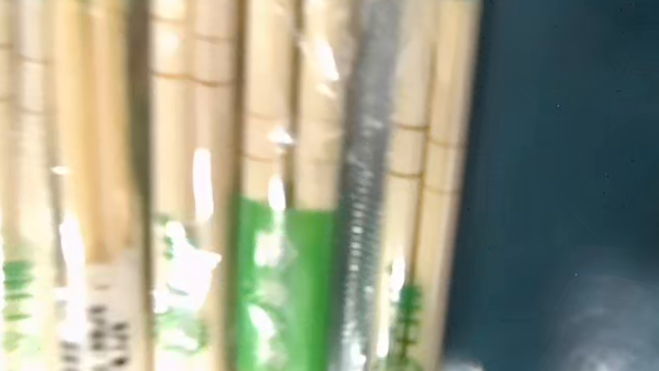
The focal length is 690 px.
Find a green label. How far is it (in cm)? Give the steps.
Pixel: (287, 241)
Edges: (237, 294), (329, 300)
Size in pixels = √((329 - 237)² + (300 - 294)²) = 92 px
Actual size ≈ 1.2 cm
Distance from the camera = focal length · actual size / size in pixels = 690 · 1.2 / 92 = 9.0 cm
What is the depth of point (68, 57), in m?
0.082
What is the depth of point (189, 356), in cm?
9.5
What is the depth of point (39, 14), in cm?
8.2
